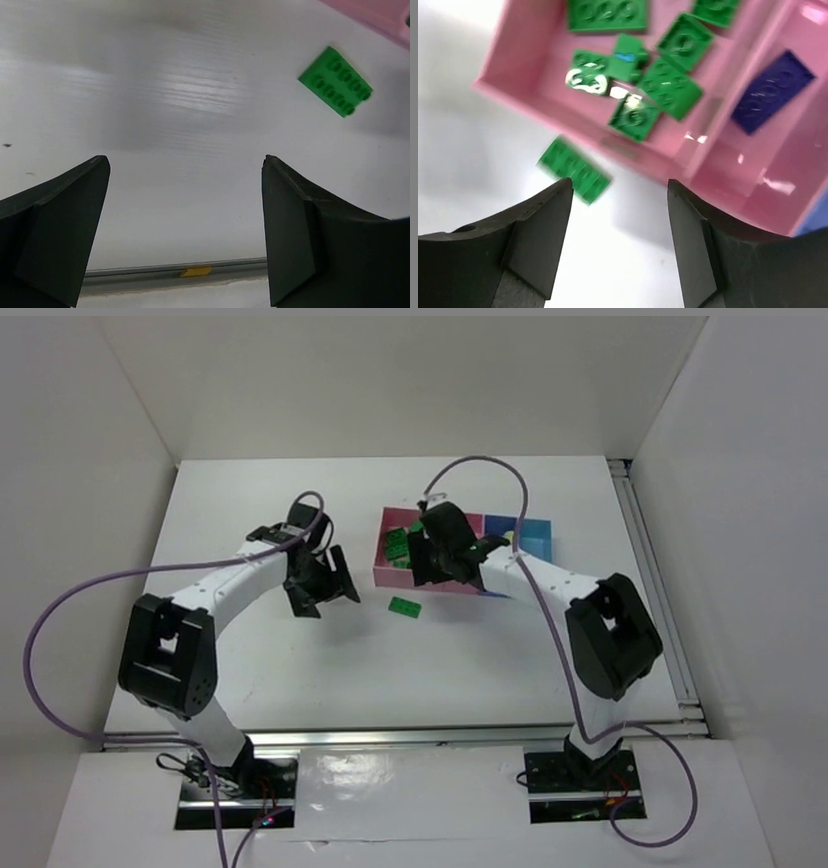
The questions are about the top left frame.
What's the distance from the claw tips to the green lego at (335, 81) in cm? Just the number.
14.8
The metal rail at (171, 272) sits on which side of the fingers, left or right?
left
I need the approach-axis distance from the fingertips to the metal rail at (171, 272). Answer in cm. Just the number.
1.1
